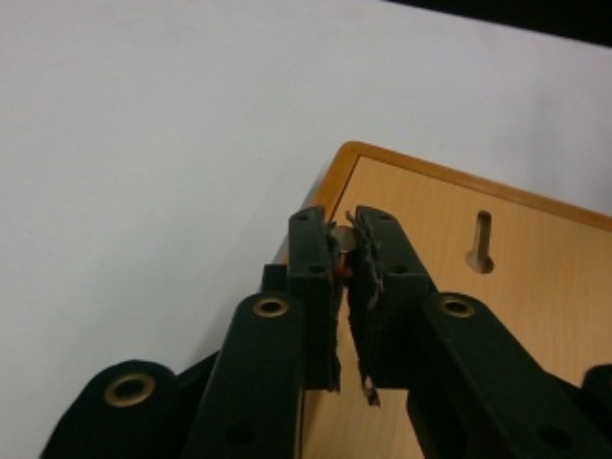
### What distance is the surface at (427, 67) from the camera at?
Approximately 10.2 in.

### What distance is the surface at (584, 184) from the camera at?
Approximately 8.0 in.

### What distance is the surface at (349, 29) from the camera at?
Approximately 11.2 in.

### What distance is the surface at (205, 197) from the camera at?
Approximately 7.1 in.

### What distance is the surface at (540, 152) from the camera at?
Approximately 8.5 in.

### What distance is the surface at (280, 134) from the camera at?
Approximately 8.3 in.

